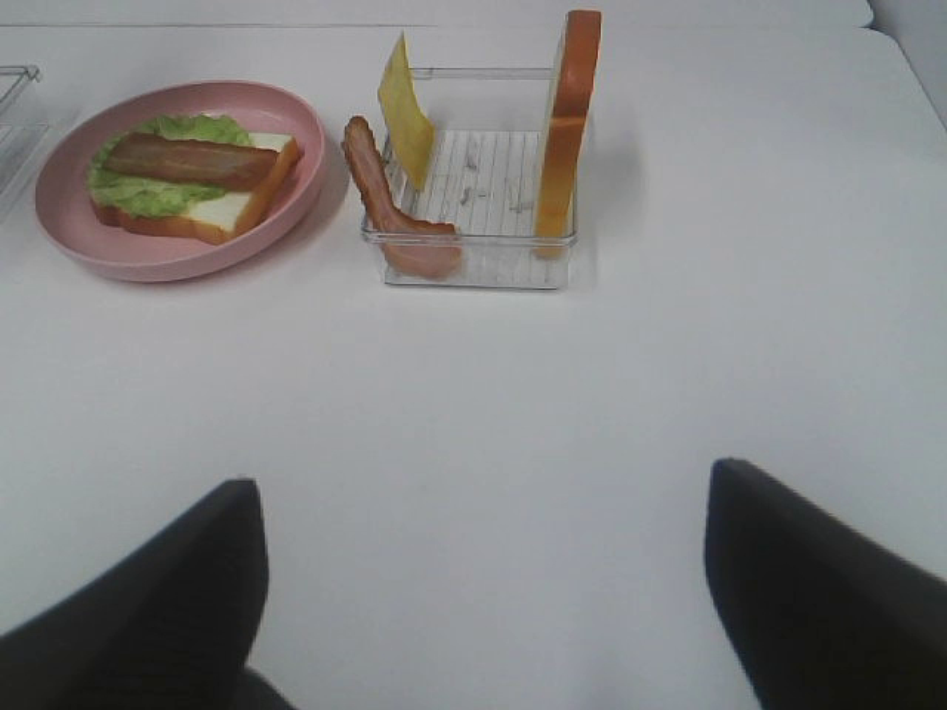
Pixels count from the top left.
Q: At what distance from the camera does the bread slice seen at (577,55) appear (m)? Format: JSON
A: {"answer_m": 0.420}
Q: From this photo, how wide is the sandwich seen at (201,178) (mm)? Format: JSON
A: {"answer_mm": 137}
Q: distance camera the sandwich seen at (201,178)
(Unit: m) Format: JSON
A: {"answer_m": 0.517}
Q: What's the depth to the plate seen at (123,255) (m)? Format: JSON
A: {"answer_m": 0.505}
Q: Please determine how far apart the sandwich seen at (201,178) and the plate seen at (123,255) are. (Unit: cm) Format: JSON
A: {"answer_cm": 7.4}
